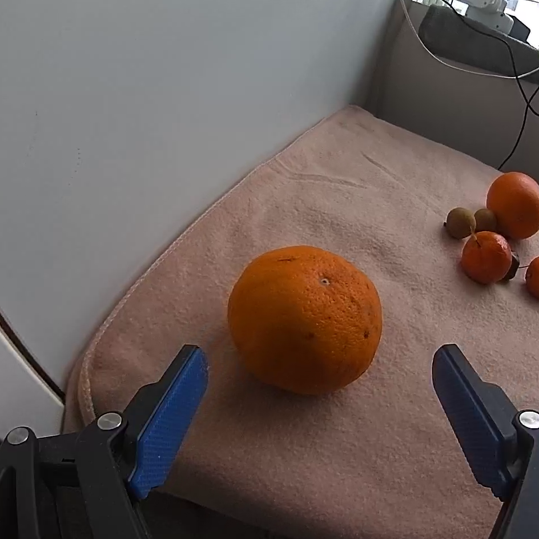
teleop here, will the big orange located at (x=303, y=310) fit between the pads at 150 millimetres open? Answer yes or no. yes
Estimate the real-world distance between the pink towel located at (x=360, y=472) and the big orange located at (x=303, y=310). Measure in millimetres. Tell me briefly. About 83 millimetres, straight-line.
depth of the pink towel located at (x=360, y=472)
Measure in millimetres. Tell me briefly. Roughly 141 millimetres from the viewpoint.
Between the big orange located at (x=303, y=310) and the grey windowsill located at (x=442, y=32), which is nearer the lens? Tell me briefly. Going with the big orange.
